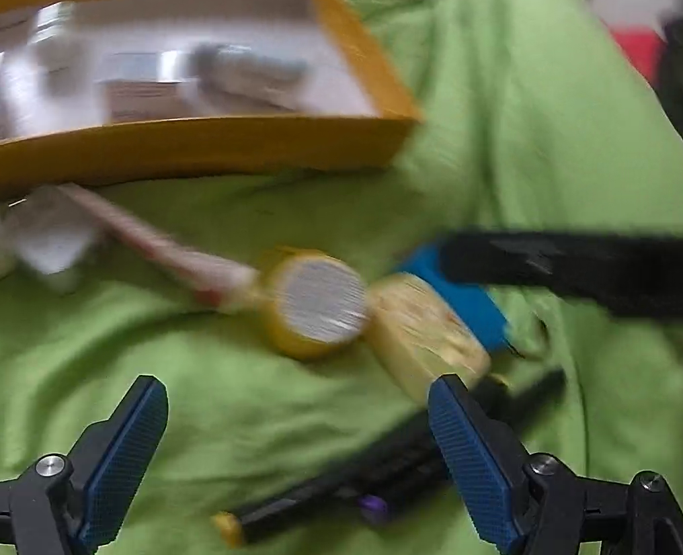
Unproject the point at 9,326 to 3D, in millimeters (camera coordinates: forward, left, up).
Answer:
(134, 140, -22)

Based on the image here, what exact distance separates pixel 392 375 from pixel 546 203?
0.165 m

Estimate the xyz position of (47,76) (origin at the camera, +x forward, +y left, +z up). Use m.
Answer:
(0.203, 0.194, 0.136)

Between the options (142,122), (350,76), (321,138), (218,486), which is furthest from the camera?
(350,76)

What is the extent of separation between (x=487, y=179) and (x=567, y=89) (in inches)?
3.56

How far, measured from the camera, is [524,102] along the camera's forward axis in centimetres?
27.9

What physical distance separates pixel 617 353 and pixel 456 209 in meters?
0.127

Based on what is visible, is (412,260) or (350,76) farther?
(350,76)

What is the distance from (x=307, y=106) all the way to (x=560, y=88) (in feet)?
0.578

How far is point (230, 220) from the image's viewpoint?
20.1 centimetres

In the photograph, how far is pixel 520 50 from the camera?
288mm

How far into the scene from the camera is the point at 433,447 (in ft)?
0.503

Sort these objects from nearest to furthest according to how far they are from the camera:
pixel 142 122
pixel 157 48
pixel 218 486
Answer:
pixel 218 486 < pixel 142 122 < pixel 157 48

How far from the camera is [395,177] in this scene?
0.249 metres

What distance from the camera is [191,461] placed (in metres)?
0.132

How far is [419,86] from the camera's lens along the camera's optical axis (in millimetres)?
316

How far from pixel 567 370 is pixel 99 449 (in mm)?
233

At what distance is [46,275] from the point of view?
0.474 feet

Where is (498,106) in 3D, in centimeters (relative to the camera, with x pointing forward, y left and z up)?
(30.3, -13.2, 13.8)

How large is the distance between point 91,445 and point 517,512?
0.089m

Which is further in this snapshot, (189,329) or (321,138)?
(321,138)

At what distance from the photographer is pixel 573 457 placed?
0.183 m

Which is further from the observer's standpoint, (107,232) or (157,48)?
(157,48)
